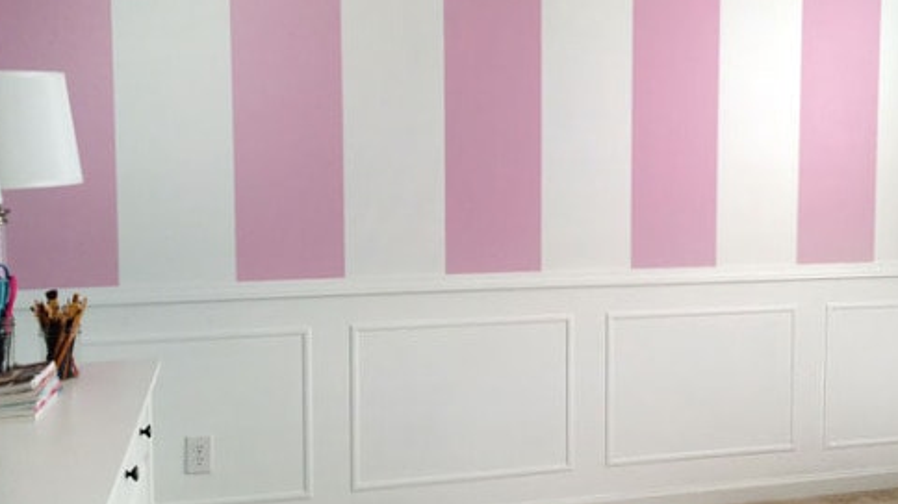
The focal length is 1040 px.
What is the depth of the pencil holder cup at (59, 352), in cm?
218.6
